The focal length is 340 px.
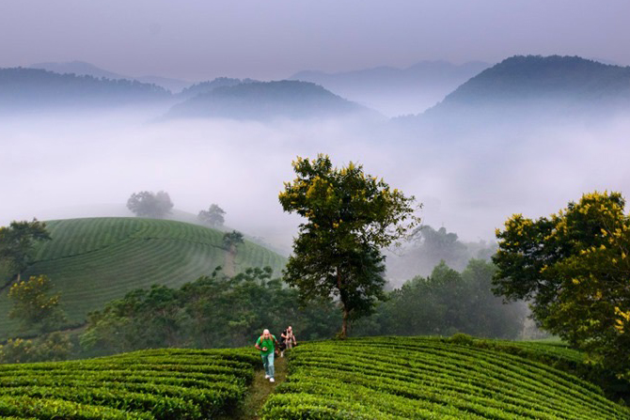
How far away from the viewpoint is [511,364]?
21.8 metres

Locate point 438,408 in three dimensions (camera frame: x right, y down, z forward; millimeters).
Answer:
(4451, 7206, 12107)

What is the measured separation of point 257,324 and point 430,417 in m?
50.9

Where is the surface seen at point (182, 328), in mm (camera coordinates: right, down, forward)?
(-22776, 20519, 57002)

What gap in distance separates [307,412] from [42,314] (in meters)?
72.7

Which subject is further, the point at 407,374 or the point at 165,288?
the point at 165,288

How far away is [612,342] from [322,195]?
18.8 m

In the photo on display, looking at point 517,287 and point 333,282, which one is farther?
point 517,287

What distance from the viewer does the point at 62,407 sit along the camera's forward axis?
341 inches

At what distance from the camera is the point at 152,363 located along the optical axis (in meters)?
16.2

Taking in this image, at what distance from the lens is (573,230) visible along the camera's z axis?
93.9 feet

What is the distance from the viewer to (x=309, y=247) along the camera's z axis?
2548cm

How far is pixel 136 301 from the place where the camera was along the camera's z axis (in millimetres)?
54459

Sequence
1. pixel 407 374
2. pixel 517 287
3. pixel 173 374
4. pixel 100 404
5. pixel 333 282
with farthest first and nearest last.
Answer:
pixel 517 287 → pixel 333 282 → pixel 407 374 → pixel 173 374 → pixel 100 404

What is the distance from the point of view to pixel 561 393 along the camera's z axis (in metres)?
18.0

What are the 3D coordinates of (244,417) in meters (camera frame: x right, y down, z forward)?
(-2.53, 7.41, 11.67)

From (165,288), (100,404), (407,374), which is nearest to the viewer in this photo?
(100,404)

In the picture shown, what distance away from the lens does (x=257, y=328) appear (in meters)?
57.7

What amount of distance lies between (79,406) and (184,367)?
239 inches

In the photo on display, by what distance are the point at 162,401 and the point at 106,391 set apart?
7.37 feet

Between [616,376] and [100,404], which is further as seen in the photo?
[616,376]

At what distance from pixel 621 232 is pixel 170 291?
56.5 m

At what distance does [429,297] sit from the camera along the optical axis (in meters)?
72.5
